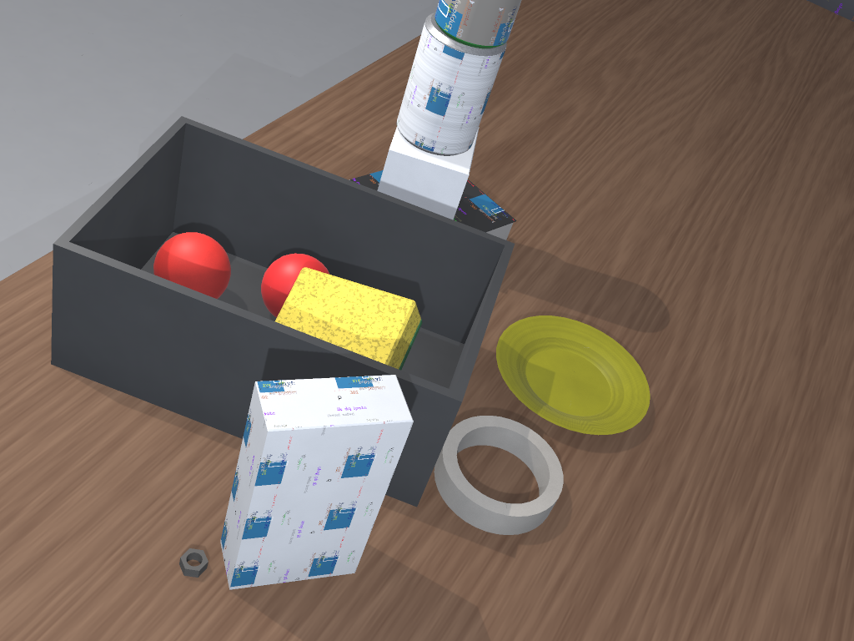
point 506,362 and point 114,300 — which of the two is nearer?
point 114,300

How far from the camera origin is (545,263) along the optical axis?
101.5 cm

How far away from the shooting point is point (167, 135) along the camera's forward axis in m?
0.794

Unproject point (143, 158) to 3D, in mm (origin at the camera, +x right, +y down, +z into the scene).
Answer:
(-222, -126, 763)

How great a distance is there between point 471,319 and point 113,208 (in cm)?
31.6

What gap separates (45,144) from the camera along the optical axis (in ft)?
6.558

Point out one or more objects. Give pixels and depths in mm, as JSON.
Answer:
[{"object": "nut", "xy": [193, 569], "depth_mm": 641}]

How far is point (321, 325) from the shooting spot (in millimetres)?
748

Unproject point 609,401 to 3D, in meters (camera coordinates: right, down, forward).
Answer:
(0.164, 0.073, 0.877)

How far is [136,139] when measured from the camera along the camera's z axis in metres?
2.094

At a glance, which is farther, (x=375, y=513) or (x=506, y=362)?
(x=506, y=362)

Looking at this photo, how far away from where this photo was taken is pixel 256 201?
2.774 ft

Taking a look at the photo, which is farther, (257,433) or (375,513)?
(375,513)

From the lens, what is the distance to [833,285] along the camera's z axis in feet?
3.727

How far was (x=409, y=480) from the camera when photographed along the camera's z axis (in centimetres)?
72.2

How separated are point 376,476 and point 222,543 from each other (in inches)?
5.34

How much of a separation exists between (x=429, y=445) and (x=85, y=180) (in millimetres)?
1477

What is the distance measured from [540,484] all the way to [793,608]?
0.718ft
